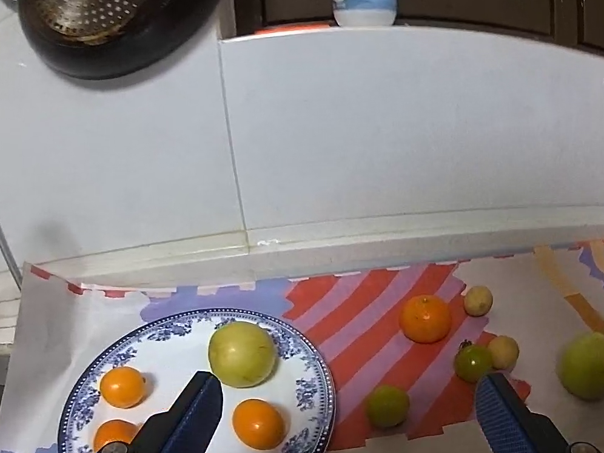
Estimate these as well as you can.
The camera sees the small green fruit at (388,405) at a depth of 22.9 centimeters.
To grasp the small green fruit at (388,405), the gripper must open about 2.8 centimeters.
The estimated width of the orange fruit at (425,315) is 4.2 centimeters.
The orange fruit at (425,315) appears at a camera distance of 29.1 centimeters.
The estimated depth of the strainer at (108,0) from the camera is 18.6 centimeters.
